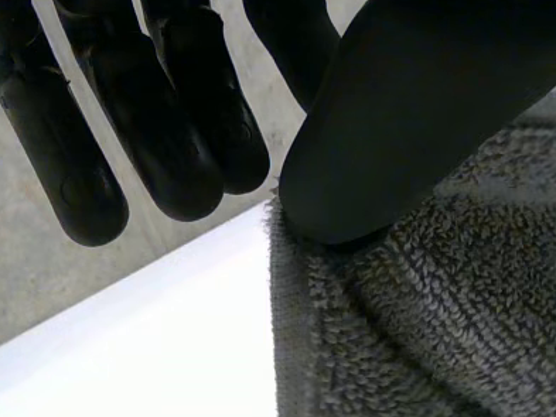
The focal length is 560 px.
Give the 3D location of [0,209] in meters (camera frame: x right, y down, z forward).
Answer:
(-0.319, 0.002, 0.623)

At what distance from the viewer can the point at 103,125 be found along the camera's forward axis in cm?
67.5

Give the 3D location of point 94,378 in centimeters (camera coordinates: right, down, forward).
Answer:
(-15.5, 14.3, 45.6)

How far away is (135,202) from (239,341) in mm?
331

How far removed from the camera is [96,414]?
1.314 feet

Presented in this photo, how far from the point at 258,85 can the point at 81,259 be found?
1.094 feet

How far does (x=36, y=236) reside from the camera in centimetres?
64.3

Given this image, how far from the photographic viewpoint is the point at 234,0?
0.752m

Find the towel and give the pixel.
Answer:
(508, 378)

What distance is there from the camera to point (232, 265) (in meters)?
0.586

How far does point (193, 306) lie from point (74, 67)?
0.335m

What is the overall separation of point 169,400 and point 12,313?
0.342m

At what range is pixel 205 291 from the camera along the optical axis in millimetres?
543

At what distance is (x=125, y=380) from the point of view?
433mm

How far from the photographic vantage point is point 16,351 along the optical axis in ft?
1.935
